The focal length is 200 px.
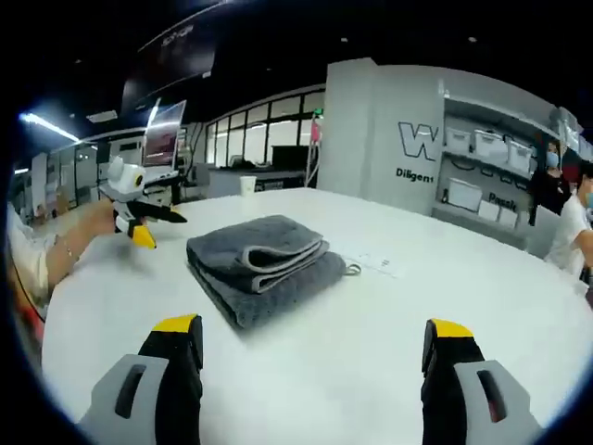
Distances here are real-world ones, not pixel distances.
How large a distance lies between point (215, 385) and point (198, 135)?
4666 mm

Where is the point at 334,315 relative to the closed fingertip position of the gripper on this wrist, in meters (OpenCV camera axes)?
(0.020, 0.041, 0.078)

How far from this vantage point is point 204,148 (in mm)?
3634

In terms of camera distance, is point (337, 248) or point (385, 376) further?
point (337, 248)

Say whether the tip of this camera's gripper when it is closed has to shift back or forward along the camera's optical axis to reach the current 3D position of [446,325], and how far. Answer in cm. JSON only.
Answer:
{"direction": "back", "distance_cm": 5.9}

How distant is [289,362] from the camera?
146 millimetres

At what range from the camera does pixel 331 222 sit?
0.541 metres

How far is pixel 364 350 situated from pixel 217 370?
13.8 cm

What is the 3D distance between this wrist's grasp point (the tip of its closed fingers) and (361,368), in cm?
7.5

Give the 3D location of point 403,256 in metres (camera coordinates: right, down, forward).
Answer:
(0.182, 0.049, 0.336)

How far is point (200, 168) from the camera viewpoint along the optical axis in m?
3.224

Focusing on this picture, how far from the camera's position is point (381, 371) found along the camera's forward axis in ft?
0.423

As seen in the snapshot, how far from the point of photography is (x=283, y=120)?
8.662 ft

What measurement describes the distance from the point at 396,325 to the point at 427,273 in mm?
140

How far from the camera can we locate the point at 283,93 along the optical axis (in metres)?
2.521

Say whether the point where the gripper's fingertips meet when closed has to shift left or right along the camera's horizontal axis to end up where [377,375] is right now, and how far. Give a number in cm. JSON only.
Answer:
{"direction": "right", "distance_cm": 4.9}

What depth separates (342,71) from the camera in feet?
6.537

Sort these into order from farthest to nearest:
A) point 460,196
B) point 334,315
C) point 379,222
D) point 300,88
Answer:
point 300,88
point 460,196
point 379,222
point 334,315

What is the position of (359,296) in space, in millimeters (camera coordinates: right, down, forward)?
(67, 85, 237)

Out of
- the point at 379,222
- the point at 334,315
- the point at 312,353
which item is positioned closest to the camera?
the point at 312,353

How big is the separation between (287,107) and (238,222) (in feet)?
8.996

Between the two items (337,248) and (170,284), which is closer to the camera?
(170,284)

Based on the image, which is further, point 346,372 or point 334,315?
point 334,315

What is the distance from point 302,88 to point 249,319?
316.4cm

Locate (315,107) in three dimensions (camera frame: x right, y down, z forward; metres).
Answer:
(0.126, -1.810, 2.467)

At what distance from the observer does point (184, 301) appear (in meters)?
0.215

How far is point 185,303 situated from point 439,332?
271mm
